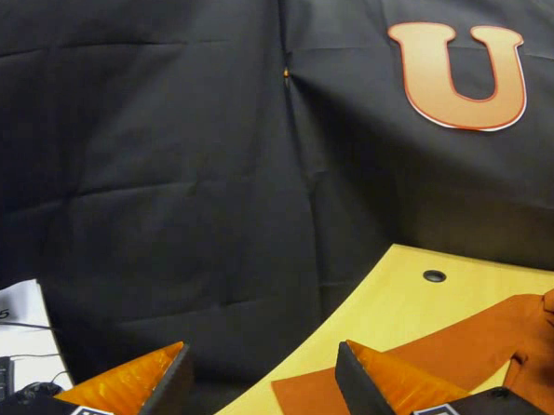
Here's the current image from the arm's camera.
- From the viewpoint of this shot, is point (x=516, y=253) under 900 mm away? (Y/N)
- Y
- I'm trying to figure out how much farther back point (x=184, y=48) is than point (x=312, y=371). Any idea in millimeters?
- 232 mm
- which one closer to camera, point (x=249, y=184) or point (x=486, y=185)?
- point (x=486, y=185)
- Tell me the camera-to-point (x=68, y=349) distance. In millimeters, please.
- 542 mm
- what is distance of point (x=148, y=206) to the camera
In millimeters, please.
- 607 mm
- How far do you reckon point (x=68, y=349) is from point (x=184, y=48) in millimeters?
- 889 mm
